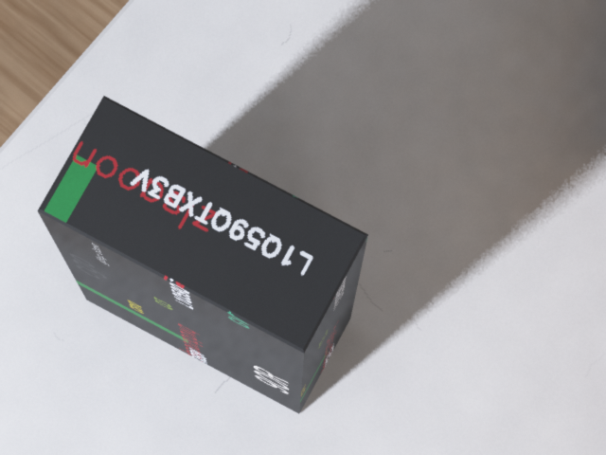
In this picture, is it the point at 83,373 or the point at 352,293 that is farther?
the point at 83,373

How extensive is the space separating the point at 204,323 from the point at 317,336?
46 millimetres

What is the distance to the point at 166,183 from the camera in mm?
576

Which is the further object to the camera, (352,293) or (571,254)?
(571,254)

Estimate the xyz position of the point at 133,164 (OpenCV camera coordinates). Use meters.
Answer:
(-0.048, -0.018, 0.577)

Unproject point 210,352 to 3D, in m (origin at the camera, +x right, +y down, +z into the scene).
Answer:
(-0.031, 0.041, 0.676)

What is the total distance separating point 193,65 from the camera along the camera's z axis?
2.426ft

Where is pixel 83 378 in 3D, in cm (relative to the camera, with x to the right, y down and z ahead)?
(-7.7, 5.3, 71.6)

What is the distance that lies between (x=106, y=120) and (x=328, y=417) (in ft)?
0.585

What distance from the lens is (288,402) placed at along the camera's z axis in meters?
0.697

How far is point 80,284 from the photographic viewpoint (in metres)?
0.688

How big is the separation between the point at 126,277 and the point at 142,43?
0.155 m

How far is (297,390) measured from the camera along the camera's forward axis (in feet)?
2.137

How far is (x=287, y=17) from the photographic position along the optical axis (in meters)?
0.744

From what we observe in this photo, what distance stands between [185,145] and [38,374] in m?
0.168

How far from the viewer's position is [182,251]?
57.2 centimetres

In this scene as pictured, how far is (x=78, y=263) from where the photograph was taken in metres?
0.636

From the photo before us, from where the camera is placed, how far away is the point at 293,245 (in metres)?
0.572

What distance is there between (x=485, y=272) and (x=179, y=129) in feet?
0.399

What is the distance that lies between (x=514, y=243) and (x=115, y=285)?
0.527 feet
